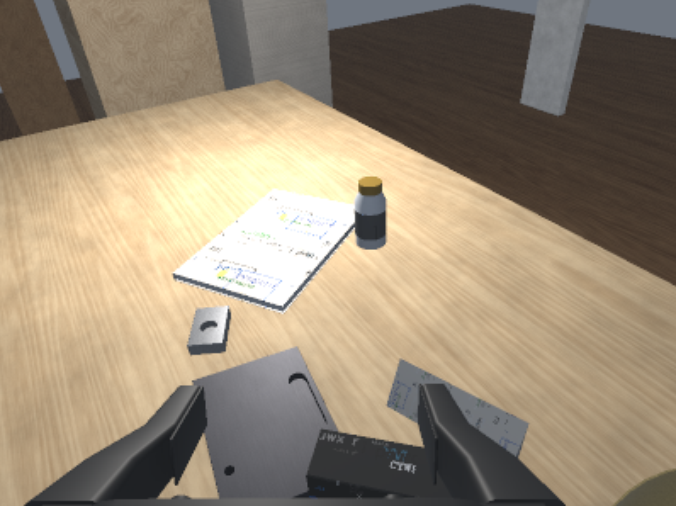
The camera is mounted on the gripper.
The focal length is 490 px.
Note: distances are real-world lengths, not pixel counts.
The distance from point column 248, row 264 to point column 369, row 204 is 172 millimetres.
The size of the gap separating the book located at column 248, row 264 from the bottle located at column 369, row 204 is 13 millimetres.
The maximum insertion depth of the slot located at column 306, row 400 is 9 millimetres.
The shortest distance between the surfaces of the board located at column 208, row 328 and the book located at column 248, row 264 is 25 millimetres.
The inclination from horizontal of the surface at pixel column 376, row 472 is 0°.
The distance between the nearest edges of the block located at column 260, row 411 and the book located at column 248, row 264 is 81 millimetres.
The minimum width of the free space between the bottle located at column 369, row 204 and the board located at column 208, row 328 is 200 millimetres.
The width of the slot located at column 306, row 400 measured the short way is 17 millimetres.
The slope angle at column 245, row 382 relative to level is 0°.
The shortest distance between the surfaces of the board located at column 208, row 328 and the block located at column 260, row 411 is 49 millimetres.
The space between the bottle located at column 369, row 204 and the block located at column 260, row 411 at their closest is 215 millimetres.
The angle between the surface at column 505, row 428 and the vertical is 26°.
